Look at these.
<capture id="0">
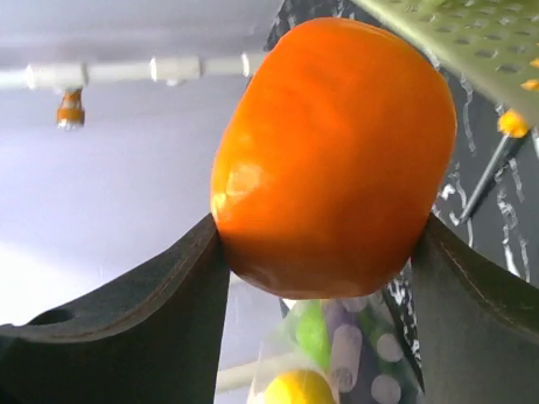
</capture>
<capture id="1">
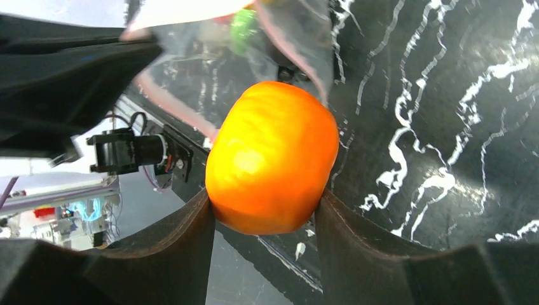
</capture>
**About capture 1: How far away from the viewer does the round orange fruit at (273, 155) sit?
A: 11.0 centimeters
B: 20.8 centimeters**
A

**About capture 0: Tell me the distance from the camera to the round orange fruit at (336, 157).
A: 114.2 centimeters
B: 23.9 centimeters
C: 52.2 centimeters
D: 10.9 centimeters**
D

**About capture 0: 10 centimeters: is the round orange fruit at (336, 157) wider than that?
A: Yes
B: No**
B

